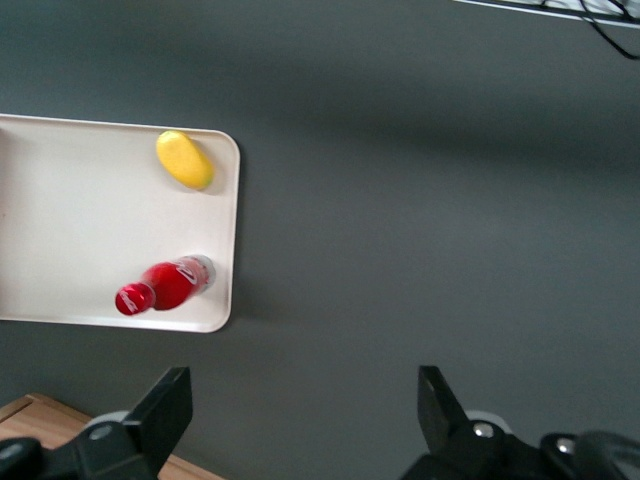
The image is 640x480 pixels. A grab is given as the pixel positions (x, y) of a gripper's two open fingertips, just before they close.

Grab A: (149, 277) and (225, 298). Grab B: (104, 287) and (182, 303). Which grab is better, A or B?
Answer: B

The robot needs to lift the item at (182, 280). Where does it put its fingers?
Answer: [[143, 266], [165, 313]]

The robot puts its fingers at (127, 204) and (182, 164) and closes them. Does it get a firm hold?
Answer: No

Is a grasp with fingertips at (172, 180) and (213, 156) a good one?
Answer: Yes

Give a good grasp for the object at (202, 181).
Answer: [[167, 177], [209, 146]]

